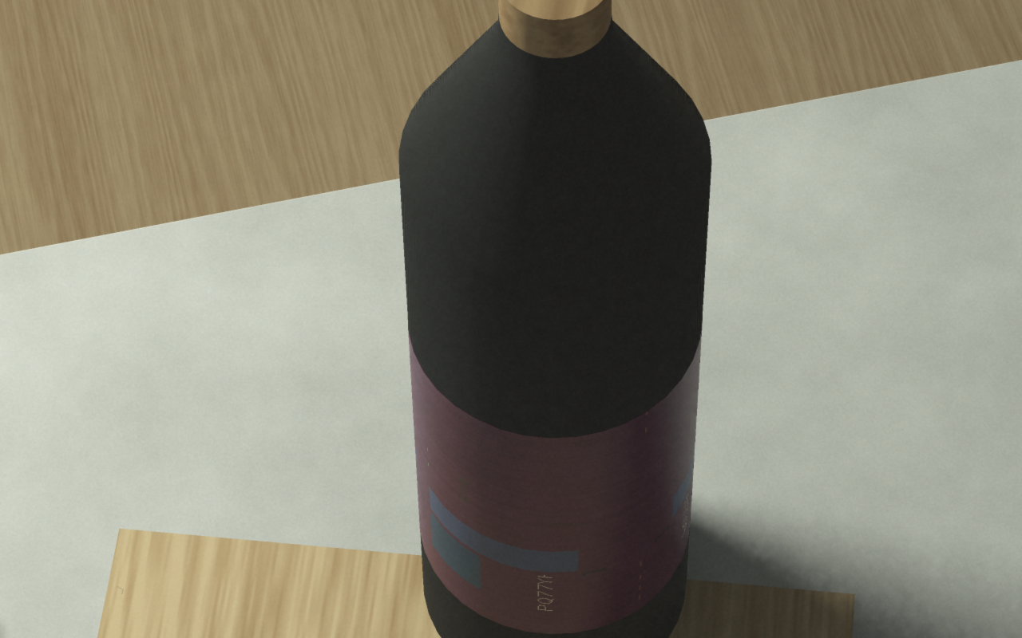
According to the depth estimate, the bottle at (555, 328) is 999 millimeters from the camera.
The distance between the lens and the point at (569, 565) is 1106 millimeters.
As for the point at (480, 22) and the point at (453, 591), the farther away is the point at (480, 22).
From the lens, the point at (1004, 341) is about 1251 millimeters away.
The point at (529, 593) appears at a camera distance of 1121 millimeters.
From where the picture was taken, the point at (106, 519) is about 1213 millimeters away.
